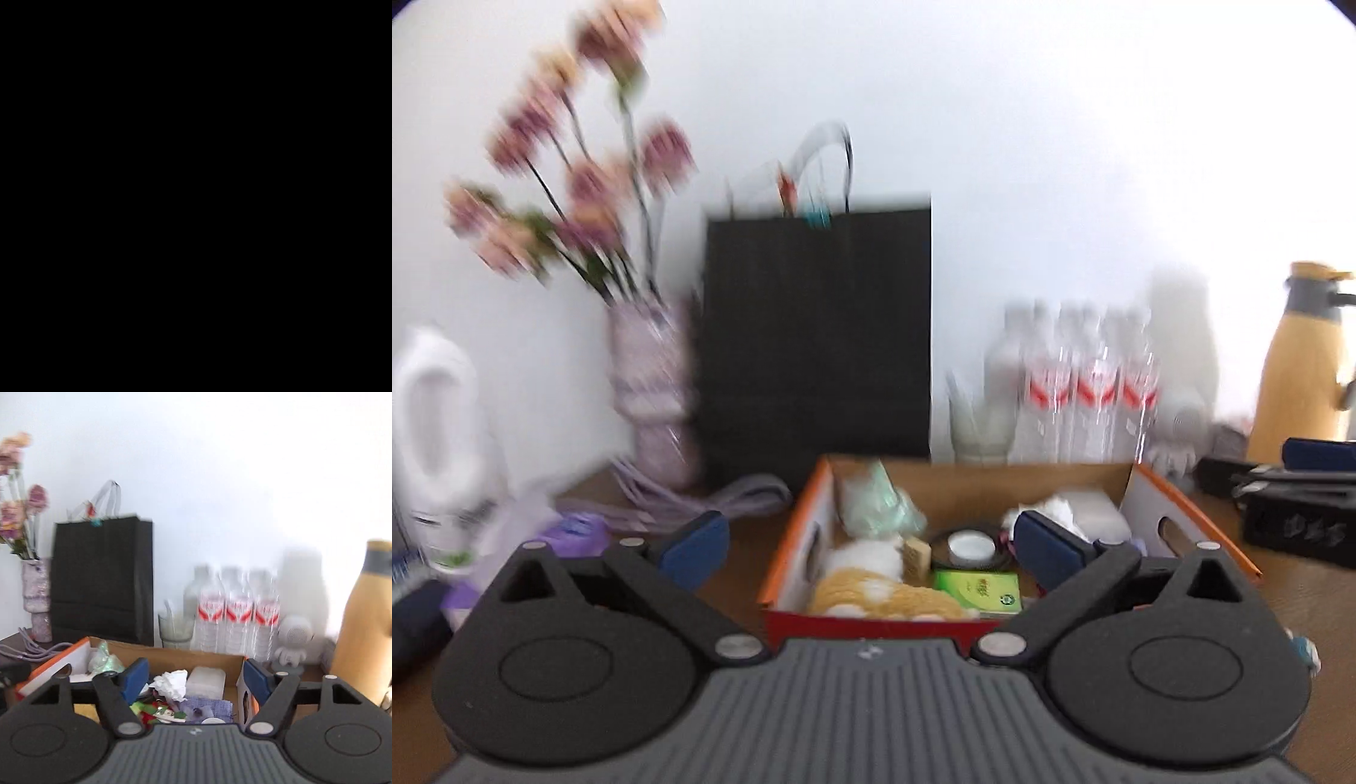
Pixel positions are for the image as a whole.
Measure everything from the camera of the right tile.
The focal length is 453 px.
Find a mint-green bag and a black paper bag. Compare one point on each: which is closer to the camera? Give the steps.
Mint-green bag: pixel (880, 501), depth ≈ 39.4 cm
Black paper bag: pixel (817, 339), depth ≈ 46.0 cm
Comparison: 39.4 < 46.0
Closer: mint-green bag
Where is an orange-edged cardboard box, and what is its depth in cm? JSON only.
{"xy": [793, 536], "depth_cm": 29.8}
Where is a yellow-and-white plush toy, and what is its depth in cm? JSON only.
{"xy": [874, 591], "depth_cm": 26.2}
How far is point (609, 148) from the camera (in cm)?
52.0
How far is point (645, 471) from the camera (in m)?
0.526
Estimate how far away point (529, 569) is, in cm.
7.0
